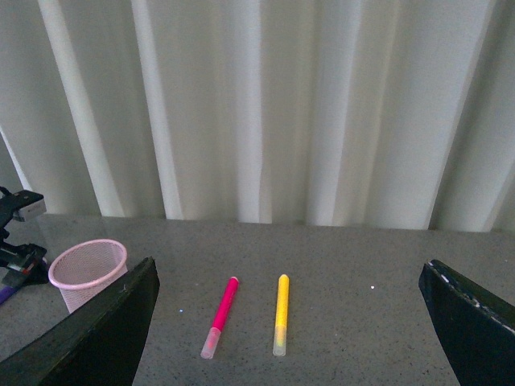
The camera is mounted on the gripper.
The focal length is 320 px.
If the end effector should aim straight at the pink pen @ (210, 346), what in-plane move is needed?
Adjust 6.7 centimeters to the left and 28.6 centimeters down.
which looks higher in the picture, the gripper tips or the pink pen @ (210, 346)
The gripper tips are higher in the picture.
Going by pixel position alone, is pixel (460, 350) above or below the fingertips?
In the image, pixel (460, 350) is below the fingertips.
